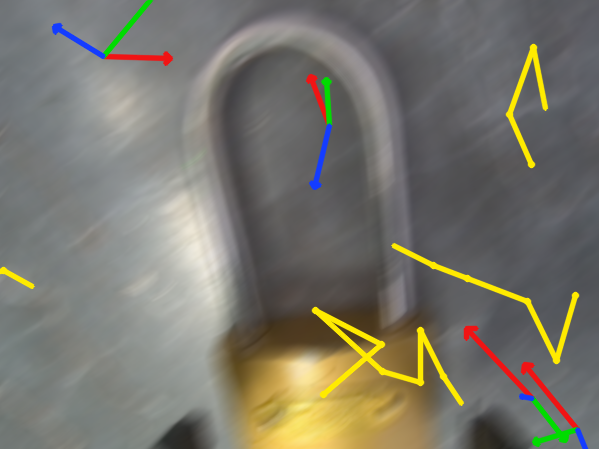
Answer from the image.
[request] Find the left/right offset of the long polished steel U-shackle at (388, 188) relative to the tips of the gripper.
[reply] For the long polished steel U-shackle at (388, 188): 0.6 in to the right.
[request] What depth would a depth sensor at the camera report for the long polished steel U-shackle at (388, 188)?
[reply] It's about 3.3 in away.
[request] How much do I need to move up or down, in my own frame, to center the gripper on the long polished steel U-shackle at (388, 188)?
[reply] Target offset 2.3 in up.
